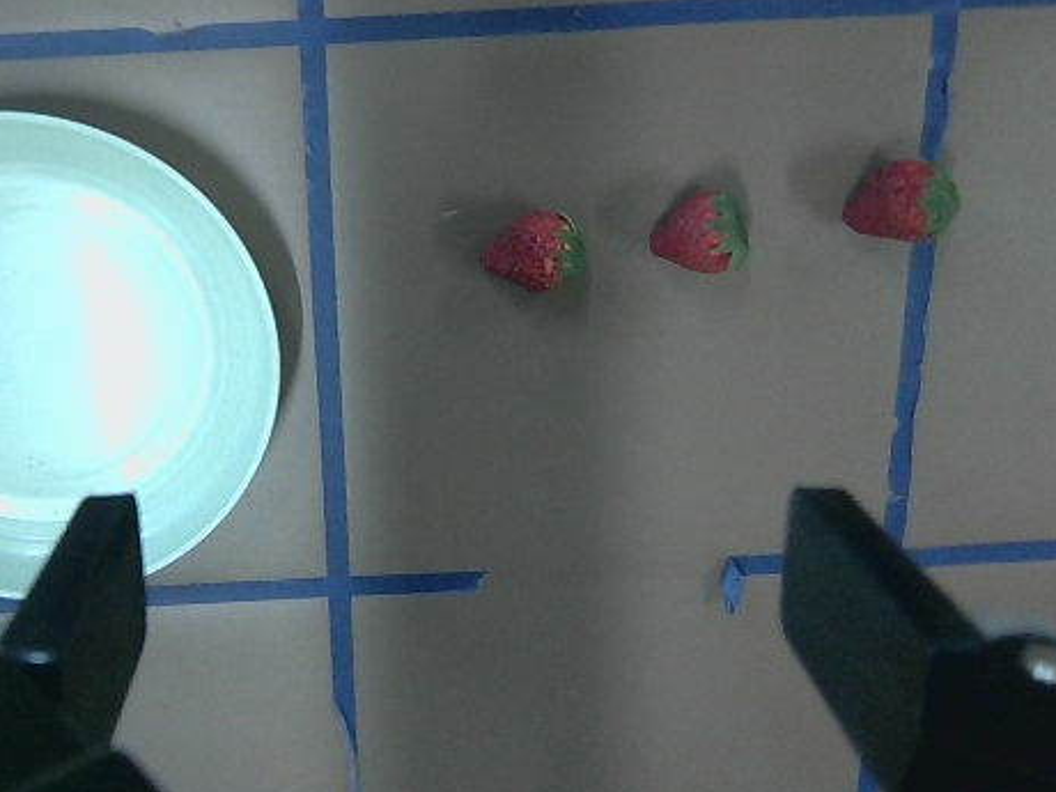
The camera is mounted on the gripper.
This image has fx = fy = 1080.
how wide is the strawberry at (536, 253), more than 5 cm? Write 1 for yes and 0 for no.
0
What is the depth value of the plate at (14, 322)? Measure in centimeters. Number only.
42.4
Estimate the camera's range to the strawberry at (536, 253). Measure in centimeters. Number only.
39.7
